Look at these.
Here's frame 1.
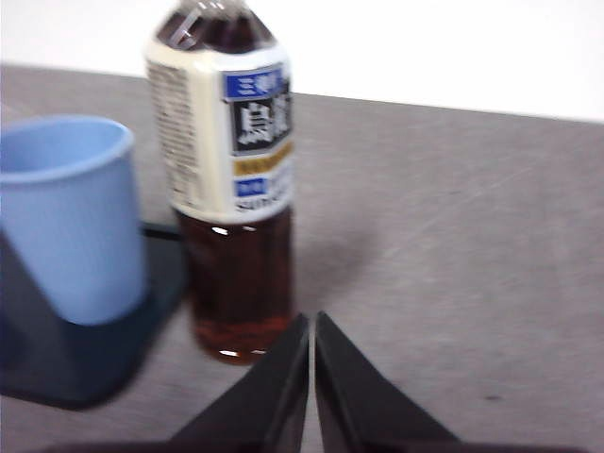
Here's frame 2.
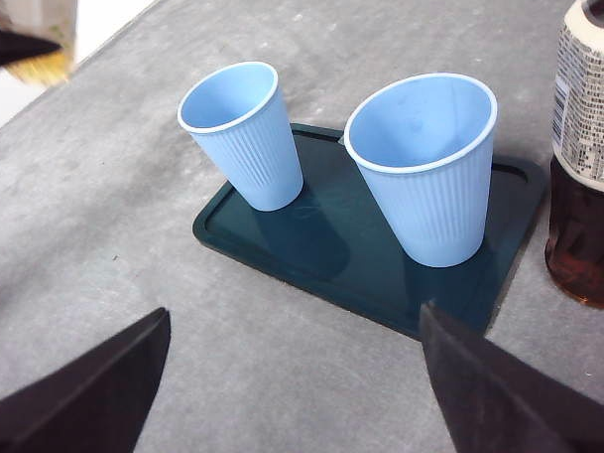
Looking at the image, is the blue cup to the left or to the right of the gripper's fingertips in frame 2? right
